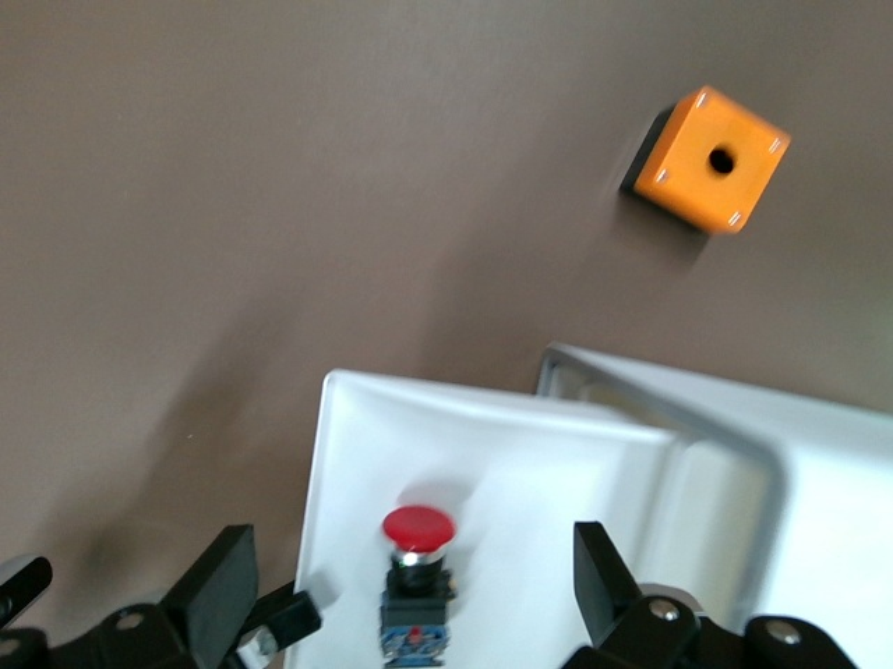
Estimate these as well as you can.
L/R of the small orange box seen at (x=705, y=163) w.r.t. gripper: right
camera range to the red-capped button seen at (x=416, y=528) (inches): 10.5
Aim at the small orange box seen at (x=705, y=163) image vertical direction: up
forward gap from the gripper tips along the tool axis to the small orange box seen at (x=705, y=163) (inches): 9.2
